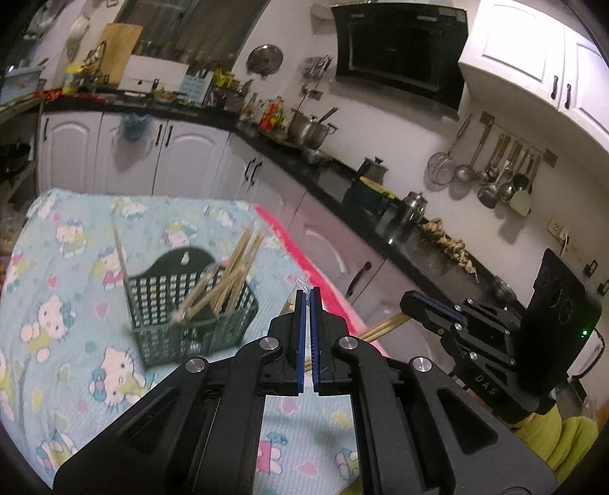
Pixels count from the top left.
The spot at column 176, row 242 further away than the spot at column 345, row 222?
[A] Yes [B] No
[B]
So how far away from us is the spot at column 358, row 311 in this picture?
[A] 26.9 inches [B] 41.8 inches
[A]
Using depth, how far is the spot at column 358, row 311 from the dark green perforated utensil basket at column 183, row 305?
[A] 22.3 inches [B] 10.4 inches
[A]
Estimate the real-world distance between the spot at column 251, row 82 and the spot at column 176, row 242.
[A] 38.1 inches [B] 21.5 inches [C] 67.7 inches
[C]
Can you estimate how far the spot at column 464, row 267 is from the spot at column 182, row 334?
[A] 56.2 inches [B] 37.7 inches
[B]
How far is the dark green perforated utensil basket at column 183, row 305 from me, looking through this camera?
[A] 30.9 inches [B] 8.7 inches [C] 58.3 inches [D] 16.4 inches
[B]
